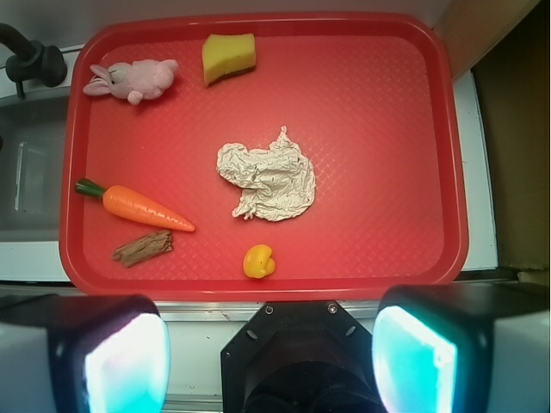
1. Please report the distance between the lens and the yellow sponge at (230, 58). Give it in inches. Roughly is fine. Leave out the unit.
11
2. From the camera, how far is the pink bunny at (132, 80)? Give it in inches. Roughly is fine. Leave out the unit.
11
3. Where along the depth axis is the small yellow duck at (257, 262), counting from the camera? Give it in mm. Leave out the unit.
264
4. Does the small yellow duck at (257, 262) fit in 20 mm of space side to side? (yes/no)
No
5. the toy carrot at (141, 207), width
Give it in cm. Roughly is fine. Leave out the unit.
3
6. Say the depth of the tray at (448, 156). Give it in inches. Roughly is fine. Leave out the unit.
11
